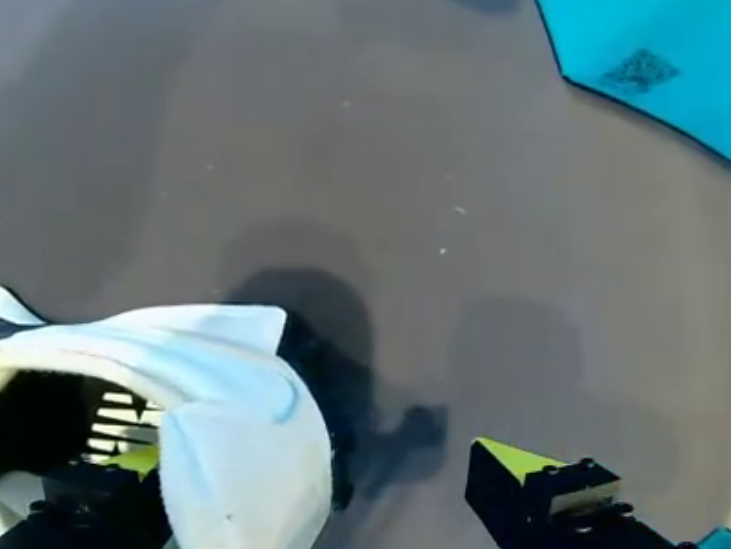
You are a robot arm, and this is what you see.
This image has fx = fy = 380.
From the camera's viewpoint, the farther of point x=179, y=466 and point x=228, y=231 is point x=228, y=231.
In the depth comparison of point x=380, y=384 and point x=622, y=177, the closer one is point x=380, y=384.
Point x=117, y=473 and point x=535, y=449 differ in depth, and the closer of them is point x=117, y=473.
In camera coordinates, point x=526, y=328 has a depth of 18.1 cm.
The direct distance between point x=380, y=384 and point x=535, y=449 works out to 9.8 cm.
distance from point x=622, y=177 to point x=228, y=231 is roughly 23.7 cm
